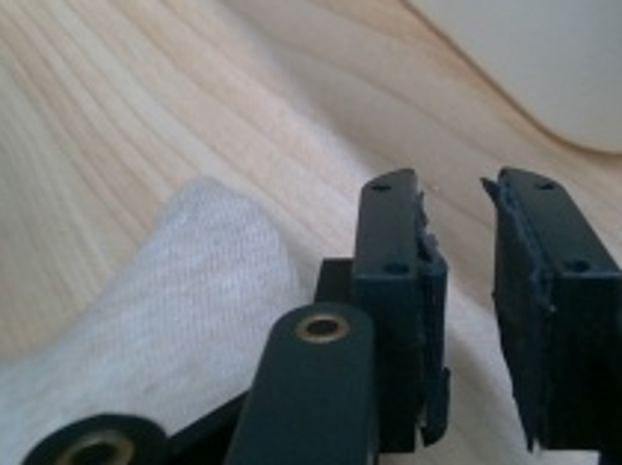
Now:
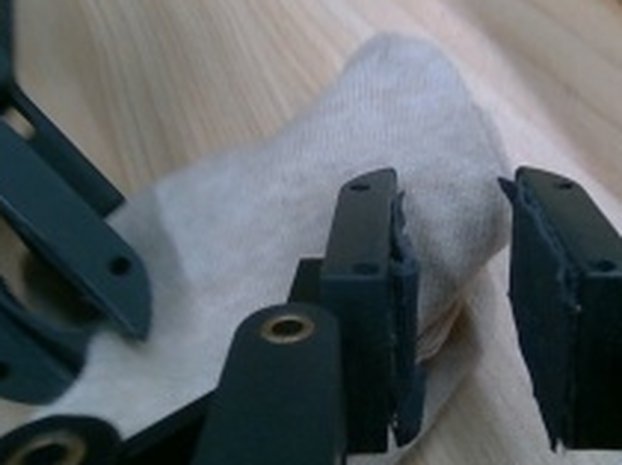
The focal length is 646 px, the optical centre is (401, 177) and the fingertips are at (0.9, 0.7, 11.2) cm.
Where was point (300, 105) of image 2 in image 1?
[117, 254]
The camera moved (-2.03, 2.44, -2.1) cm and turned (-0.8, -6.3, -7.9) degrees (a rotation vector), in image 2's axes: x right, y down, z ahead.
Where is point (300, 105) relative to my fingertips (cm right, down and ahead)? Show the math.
Match in image 1: (117, 254)
Lens distortion: small
Corrected for the turn = (117, 254) rotated by (0.8, 6.3, 7.9) degrees = (191, 209)
Parallax in x = 191 − 300 = -109 px
Pixels from centre = 191 − 401 = -210 px
Depth = (focal length × move right − pixels from centre × move ahead) ÷ parallax = (646 × (-2.03) − (-210) × (-2.1)) ÷ (-109) = (-1311.38 − 441) ÷ (-109) = -1752.38 ÷ (-109) = 16.1 cm
Right of the camera = (x − centre x) × depth ÷ focal length = (300 − 401) × 16.1 ÷ 646 = -2.5 cm
Down from the camera = (y − centre y) × depth ÷ focal length = (105 − 177) × 16.1 ÷ 646 = -1.8 cm
Offset = (right, down, depth) − fingertips = (-2.5, -1.8, 16.1) − (0.9, 0.7, 11.2) = (-3.4, -2.5, 4.9) cm
Between the fingers? no
